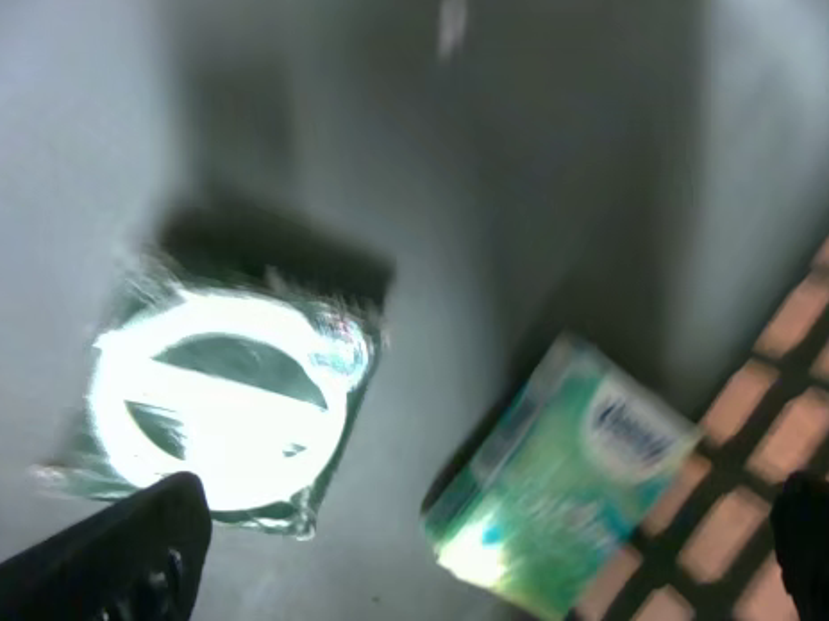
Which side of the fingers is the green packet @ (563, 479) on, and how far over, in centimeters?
Around 2.3 centimeters right.

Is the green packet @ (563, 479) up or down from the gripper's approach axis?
Move down.

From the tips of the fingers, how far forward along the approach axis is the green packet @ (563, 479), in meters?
Roughly 0.059 meters ahead of the tips.

